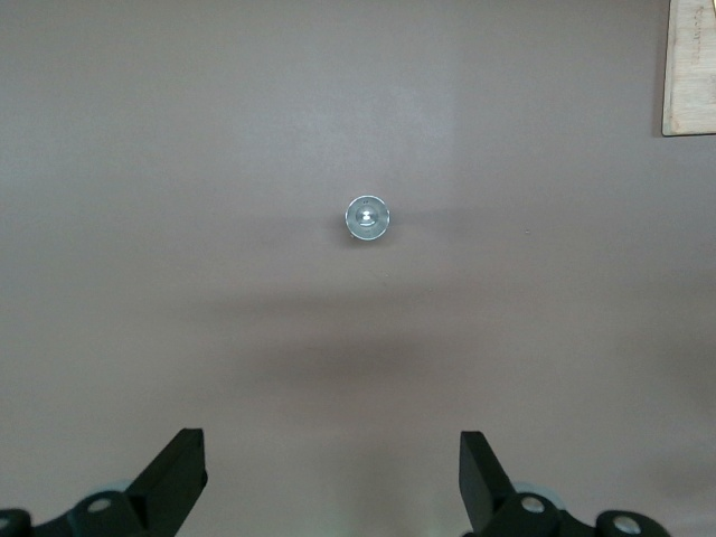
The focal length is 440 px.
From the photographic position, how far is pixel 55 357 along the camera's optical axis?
2.000 ft

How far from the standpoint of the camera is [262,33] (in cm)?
53.9

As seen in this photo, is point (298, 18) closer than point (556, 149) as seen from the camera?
Yes

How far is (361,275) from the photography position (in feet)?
1.975

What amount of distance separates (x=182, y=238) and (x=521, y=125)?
0.478 m

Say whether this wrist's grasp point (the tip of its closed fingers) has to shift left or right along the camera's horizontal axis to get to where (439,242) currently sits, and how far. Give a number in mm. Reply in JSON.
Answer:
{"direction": "right", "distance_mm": 116}

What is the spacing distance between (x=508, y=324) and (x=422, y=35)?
0.407m

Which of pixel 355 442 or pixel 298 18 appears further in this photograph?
pixel 355 442

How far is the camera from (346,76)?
553 mm

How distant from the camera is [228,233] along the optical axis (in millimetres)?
585

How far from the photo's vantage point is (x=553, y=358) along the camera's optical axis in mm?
635

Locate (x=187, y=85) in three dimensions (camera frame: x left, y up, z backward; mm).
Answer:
(222, 239, -548)

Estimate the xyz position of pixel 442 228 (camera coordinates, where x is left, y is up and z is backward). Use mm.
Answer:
(-110, 61, -593)

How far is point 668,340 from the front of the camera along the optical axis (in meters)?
0.636

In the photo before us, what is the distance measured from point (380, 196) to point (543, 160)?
223 millimetres

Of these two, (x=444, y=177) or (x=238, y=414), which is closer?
(x=444, y=177)

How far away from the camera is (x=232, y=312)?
0.606 m

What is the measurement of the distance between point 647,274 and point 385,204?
39.0 centimetres

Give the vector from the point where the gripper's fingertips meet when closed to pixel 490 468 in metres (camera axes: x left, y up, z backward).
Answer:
(-0.046, 0.008, 0.044)

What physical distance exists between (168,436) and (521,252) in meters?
0.579

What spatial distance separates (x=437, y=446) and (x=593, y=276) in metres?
0.338

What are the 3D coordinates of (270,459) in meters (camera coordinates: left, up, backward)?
(0.138, -0.280, -0.650)

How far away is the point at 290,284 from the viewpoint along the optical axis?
60.1 centimetres

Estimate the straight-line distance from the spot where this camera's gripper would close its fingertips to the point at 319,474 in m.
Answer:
0.554

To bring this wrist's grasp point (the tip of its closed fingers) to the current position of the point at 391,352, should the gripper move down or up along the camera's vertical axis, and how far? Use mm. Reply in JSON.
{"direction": "down", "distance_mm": 53}
